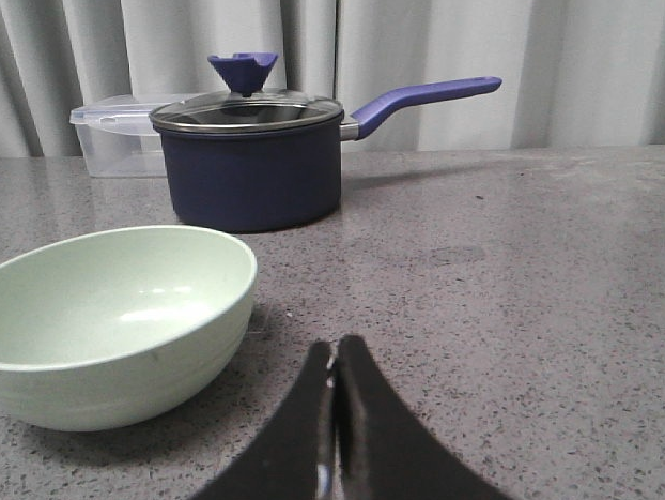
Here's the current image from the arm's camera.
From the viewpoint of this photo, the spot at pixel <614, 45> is 0.63 meters away.
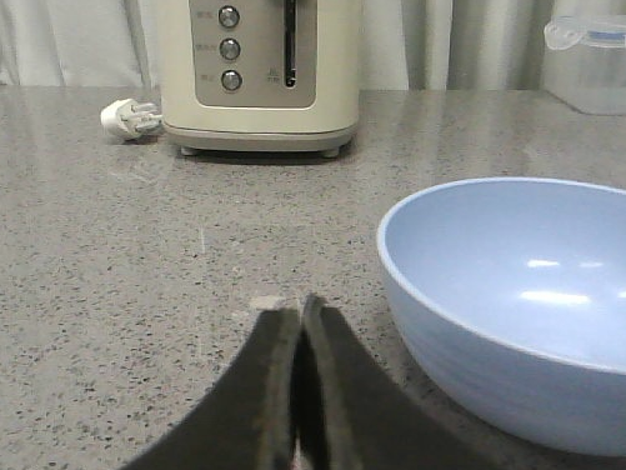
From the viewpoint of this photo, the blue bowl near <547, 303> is 0.28 meters away.
